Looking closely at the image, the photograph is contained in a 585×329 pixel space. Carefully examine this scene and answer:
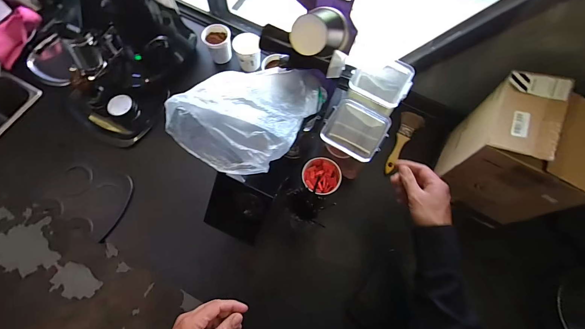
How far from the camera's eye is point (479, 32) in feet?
2.105

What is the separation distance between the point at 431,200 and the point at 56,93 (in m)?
0.928

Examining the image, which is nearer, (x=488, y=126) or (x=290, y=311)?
(x=488, y=126)

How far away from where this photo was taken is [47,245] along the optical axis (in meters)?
1.511

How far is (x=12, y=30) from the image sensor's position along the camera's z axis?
0.781 metres

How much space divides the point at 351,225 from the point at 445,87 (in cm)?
41.1

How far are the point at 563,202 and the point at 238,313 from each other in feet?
1.753

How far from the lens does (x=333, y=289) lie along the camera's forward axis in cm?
68.2

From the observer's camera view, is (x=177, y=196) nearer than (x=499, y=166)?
No

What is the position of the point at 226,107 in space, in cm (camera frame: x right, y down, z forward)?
(-7.6, -6.6, 34.1)

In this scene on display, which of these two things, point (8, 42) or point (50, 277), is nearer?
point (8, 42)

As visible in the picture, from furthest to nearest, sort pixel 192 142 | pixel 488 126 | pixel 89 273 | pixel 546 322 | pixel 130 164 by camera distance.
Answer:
pixel 89 273 > pixel 130 164 > pixel 546 322 > pixel 488 126 > pixel 192 142

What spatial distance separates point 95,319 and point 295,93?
5.184ft

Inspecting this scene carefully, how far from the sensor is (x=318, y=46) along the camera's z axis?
1.345 feet

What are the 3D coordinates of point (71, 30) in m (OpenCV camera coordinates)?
(-0.423, -0.257, 0.569)

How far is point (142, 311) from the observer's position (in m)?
1.417

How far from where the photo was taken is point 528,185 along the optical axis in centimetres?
47.7

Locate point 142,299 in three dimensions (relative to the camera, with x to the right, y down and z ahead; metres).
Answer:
(-0.719, 0.645, 1.430)

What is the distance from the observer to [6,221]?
1584mm

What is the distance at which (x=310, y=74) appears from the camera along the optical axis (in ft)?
1.806

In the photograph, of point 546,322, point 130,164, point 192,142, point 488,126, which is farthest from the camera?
point 130,164

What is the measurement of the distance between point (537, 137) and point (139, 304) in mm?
1623

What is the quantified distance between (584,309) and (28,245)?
212.0 centimetres
